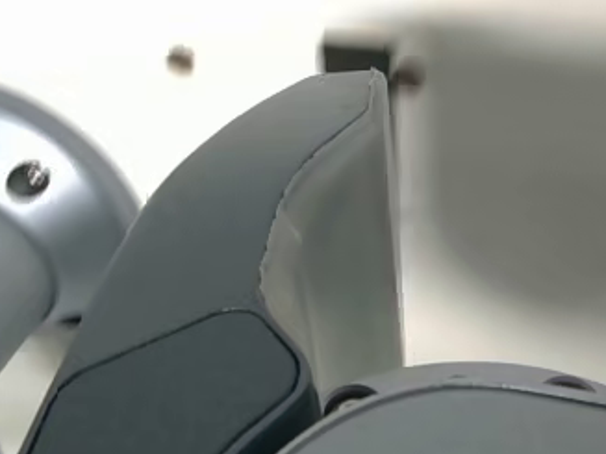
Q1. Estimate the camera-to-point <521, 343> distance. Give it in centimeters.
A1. about 23.7 cm

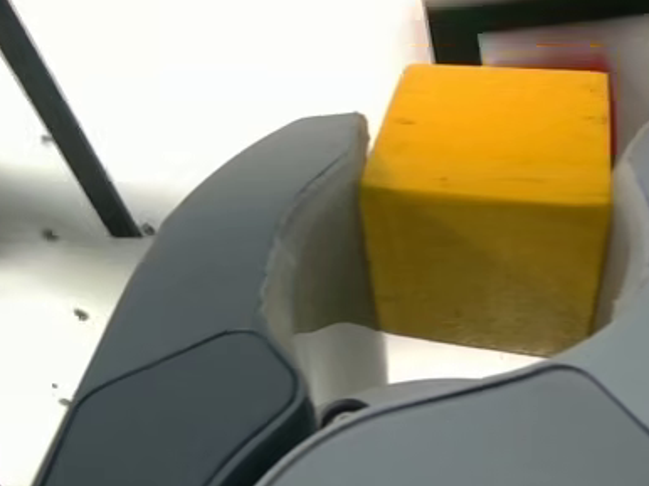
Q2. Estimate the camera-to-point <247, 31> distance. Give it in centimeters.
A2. about 25.4 cm

